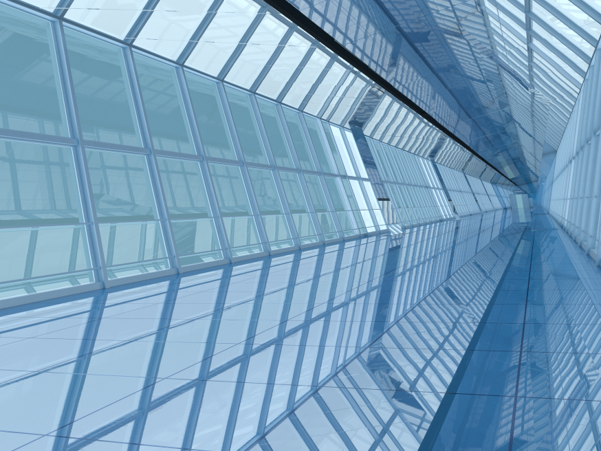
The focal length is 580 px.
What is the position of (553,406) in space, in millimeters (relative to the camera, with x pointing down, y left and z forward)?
(789, -1173, 3106)

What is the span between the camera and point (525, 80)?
15.7 metres

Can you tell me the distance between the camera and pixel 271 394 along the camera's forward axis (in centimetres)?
355

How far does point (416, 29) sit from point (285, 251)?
26.1ft

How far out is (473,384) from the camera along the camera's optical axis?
11.6 ft

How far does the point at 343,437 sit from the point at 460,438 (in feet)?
1.58

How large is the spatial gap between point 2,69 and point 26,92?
3.50m

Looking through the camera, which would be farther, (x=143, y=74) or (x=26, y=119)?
(x=26, y=119)

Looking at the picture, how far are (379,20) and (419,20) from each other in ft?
2.75

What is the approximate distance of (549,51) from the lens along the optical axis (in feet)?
42.7

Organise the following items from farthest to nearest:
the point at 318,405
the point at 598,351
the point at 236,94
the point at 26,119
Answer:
the point at 26,119
the point at 236,94
the point at 598,351
the point at 318,405

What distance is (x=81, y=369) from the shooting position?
4.37 metres

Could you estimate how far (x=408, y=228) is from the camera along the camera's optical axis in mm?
28950

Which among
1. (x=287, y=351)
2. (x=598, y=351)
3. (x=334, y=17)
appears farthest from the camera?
(x=334, y=17)

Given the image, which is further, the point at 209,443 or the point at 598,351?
the point at 598,351

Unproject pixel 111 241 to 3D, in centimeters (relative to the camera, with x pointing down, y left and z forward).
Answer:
(97, 1323, 4329)

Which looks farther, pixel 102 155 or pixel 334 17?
pixel 102 155

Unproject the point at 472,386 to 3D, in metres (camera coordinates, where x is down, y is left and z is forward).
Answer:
(0.79, -0.90, 3.49)

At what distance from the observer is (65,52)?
32.1 ft

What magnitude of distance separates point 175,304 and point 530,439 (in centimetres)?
512

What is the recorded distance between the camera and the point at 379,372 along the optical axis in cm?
386

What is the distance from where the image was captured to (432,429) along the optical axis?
2.91 meters

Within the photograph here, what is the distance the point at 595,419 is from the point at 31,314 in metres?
5.97
